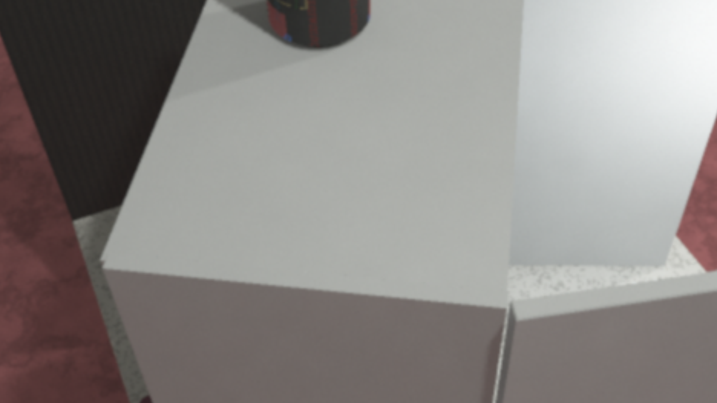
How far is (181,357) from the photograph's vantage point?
65.5 cm

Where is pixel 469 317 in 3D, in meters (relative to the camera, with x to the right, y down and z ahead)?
(0.066, 0.069, 0.572)

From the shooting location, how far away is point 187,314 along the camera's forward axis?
0.613 meters

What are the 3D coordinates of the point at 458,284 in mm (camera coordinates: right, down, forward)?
(59, 49, 572)

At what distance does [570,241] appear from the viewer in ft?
4.320

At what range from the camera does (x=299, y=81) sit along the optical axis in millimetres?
692

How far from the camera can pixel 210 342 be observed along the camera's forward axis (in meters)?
0.634

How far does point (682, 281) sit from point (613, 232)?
2.449ft

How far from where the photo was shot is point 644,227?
50.73 inches

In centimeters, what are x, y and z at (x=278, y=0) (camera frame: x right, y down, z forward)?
(-5.7, -14.2, 69.0)

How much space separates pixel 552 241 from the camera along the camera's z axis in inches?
51.90

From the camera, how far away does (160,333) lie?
635 millimetres

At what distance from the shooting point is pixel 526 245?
132.8cm
